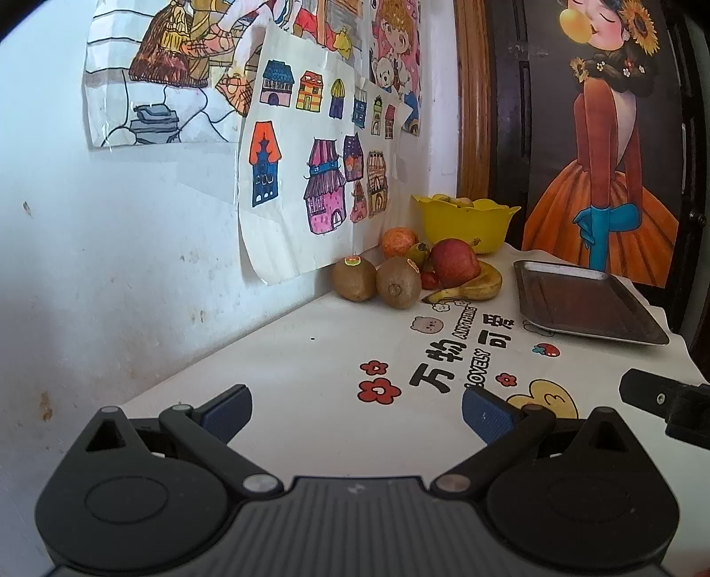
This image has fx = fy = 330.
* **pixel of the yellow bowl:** (464, 222)
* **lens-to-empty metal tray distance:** 39.8 cm
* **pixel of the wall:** (111, 249)
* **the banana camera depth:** 38.4 cm
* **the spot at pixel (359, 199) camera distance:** 42.3 cm
